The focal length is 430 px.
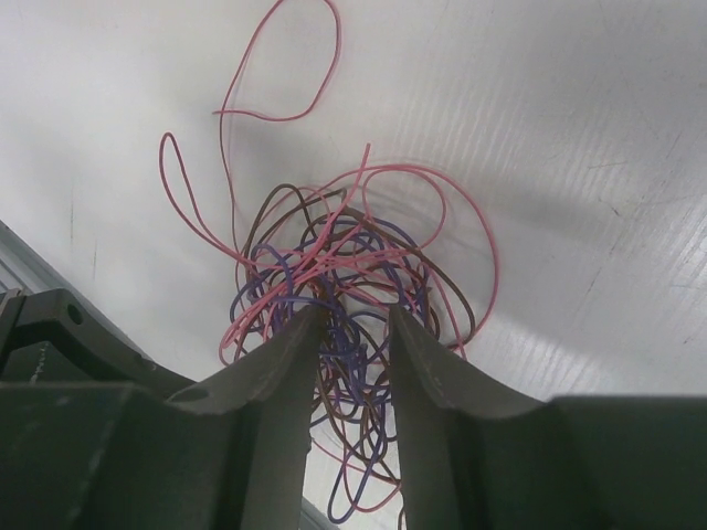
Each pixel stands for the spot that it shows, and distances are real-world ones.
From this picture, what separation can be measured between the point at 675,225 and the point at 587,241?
0.090ft

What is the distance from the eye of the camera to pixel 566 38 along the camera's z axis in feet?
0.516

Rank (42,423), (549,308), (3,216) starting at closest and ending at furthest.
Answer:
(42,423) < (549,308) < (3,216)

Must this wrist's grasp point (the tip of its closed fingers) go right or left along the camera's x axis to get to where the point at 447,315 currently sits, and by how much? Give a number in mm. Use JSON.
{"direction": "right", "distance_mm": 43}

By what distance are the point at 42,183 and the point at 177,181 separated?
189 mm

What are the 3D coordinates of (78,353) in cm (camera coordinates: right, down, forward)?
(-8.4, 2.7, 12.9)

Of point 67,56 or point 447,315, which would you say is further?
point 67,56

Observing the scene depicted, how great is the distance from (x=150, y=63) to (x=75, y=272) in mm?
205

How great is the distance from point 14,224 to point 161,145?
0.841 feet

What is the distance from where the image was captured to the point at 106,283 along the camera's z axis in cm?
35.4

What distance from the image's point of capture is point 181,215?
28.7 cm

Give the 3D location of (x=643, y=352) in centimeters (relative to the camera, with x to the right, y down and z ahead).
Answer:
(10.7, 3.3, 15.9)

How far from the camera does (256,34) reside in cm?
23.1

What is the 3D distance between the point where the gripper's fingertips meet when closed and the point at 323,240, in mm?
67

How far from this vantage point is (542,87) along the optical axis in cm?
16.4

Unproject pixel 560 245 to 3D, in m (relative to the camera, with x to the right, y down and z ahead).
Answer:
(0.080, -0.007, 0.168)

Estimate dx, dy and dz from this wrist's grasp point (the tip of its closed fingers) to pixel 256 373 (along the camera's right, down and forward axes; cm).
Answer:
(-1.9, 0.4, -6.3)

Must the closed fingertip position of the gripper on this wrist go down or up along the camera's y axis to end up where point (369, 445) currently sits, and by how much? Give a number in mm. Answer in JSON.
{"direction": "down", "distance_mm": 77}

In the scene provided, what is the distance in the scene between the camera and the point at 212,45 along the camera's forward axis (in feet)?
0.819

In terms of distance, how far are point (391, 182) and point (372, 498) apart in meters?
0.177

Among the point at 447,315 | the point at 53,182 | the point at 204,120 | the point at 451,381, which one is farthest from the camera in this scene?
the point at 53,182

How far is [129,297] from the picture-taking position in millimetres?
339

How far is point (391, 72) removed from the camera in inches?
7.66

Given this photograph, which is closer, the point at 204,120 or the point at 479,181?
the point at 479,181

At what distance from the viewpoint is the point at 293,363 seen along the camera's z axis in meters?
0.105

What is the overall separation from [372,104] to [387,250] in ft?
0.225

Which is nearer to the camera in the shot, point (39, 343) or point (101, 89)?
point (39, 343)
